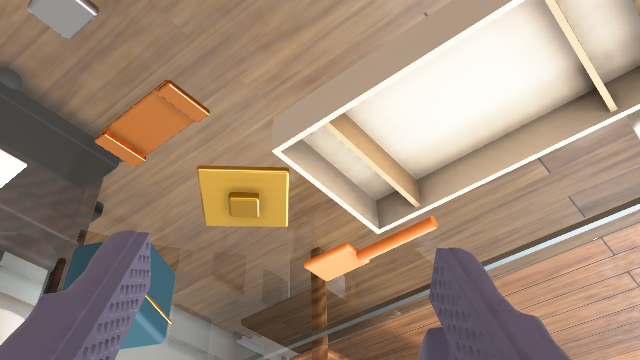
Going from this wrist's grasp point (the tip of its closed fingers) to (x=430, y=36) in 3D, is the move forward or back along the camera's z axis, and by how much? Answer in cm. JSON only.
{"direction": "forward", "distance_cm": 24.3}

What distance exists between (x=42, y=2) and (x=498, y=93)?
0.351m

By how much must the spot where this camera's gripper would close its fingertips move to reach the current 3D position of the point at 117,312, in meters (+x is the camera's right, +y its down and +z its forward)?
(-0.038, 0.005, -0.038)

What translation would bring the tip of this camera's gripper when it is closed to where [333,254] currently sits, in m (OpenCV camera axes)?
(0.022, 0.057, 0.472)

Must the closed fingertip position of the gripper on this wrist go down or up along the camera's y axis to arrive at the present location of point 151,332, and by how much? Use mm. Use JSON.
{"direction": "down", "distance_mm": 132}

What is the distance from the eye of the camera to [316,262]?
25.55 inches

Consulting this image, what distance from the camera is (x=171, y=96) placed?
0.462 meters

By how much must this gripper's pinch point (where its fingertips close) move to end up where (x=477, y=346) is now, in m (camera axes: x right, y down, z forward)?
(0.043, 0.012, -0.037)

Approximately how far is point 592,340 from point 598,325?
0.139 m

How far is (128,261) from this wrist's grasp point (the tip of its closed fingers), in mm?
47

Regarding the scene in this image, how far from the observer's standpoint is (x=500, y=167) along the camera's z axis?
496 millimetres

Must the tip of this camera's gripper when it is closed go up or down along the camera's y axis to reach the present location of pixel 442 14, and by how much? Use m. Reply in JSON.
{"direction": "up", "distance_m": 0.143}

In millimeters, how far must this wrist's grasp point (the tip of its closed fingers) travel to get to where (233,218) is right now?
428

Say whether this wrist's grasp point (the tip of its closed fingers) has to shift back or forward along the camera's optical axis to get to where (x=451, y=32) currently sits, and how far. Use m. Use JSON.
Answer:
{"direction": "forward", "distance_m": 0.230}

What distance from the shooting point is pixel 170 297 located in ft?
2.105

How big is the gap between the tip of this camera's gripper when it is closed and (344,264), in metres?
0.493

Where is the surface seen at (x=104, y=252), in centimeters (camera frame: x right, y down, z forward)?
(-5.4, 1.8, 14.5)

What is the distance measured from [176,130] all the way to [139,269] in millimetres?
363

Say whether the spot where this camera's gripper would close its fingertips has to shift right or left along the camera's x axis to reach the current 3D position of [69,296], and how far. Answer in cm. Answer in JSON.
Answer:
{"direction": "left", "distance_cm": 4.5}

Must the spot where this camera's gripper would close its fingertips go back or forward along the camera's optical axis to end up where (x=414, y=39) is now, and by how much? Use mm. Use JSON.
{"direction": "forward", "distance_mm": 254}
